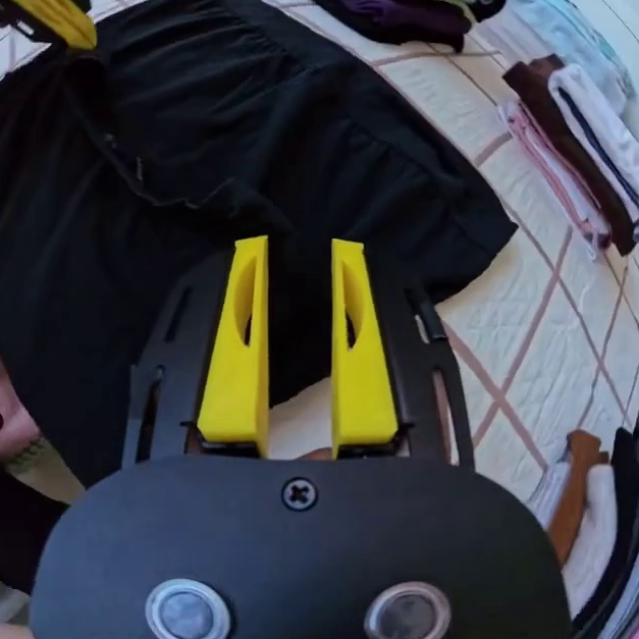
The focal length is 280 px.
[request] Which is farther out, point (365, 92) or point (112, 237)?
[reply] point (365, 92)
[request] Give me the depth of point (210, 171). Give it in millimetres.
[reply] 185
[request] When you look at this photo, can you tell me which of the two, point (417, 176) or point (140, 216), is positioned farther away from the camera that took it?
[reply] point (417, 176)
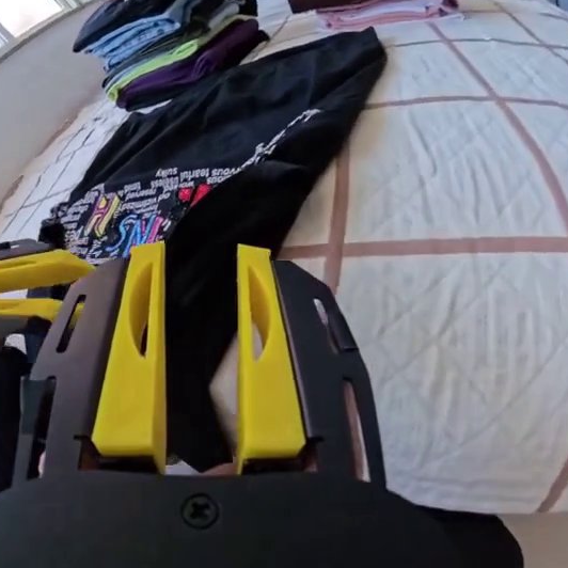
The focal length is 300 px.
[request] Which is farther out, point (290, 37) or point (231, 154)?
[reply] point (290, 37)
[request] Give me the depth of point (409, 310). Give it in millimetres.
[reply] 176
[request] When you look at this photo, can you tell me which of the two, point (278, 330) or point (83, 93), is positioned farther away from the camera that took it?
[reply] point (83, 93)
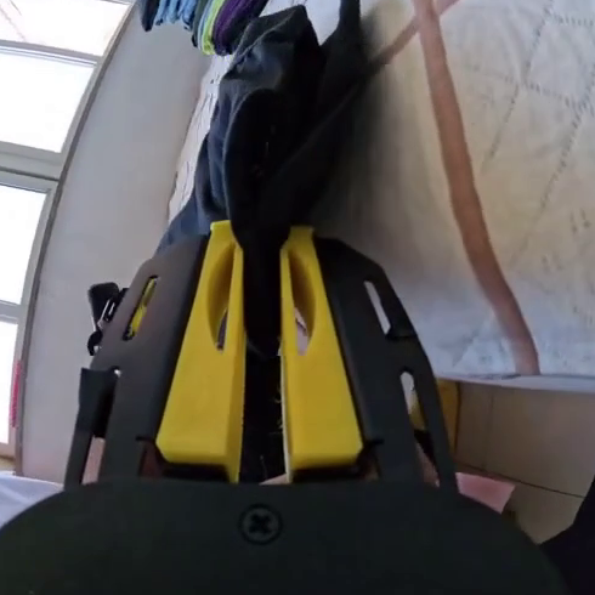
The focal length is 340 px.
[request] Which is farther out, point (540, 349) or point (435, 352)?
[reply] point (435, 352)
[request] Give me the depth of point (4, 132). Give it in millimetres.
[reply] 1112
[request] When you look at this photo, can you tell me which of the two, point (134, 255) or point (397, 117), is positioned farther away from the camera that took it?
[reply] point (134, 255)
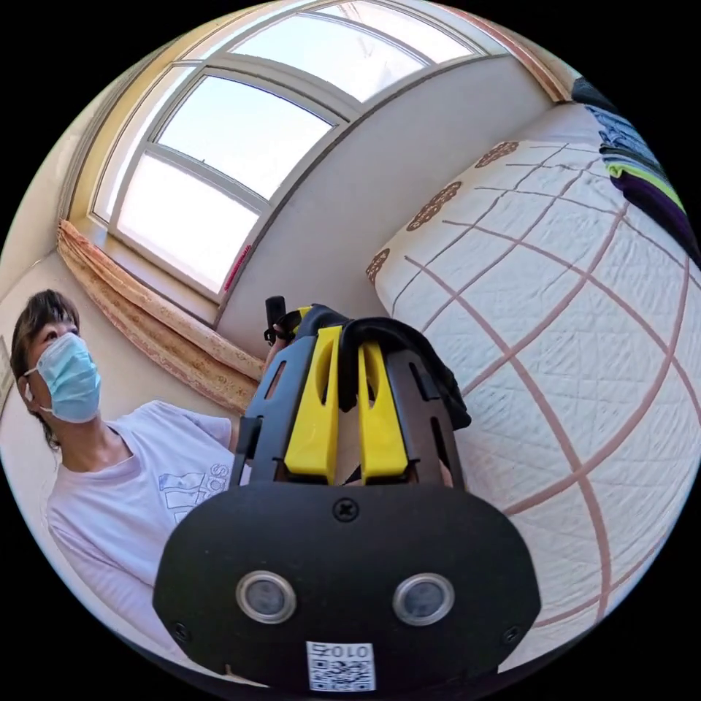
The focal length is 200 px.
[request] Give me the depth of point (413, 496). Give it in millimetres.
[reply] 47
